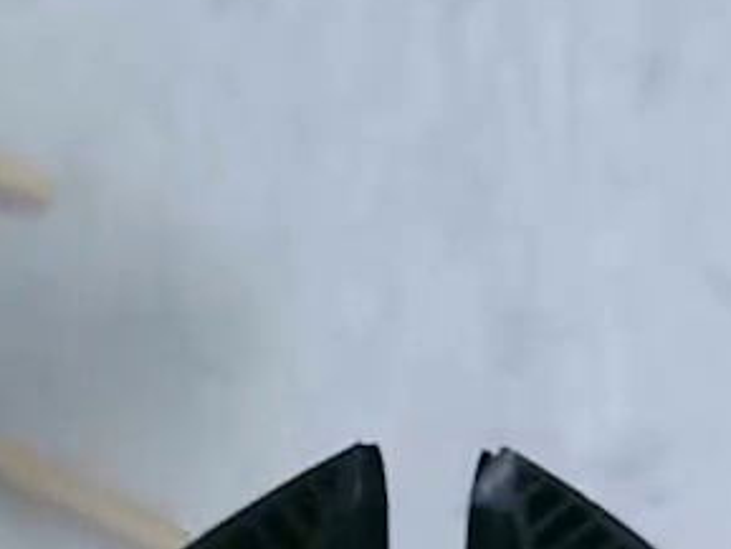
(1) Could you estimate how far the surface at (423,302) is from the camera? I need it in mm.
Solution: Roughly 181 mm.
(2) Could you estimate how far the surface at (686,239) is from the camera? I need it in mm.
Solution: Roughly 184 mm.
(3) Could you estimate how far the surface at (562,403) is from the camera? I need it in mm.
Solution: Roughly 182 mm.
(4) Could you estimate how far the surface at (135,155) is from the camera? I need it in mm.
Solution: Roughly 178 mm.
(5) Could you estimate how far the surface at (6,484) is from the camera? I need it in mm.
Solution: Roughly 176 mm.
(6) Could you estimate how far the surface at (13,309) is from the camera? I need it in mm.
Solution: Roughly 177 mm.
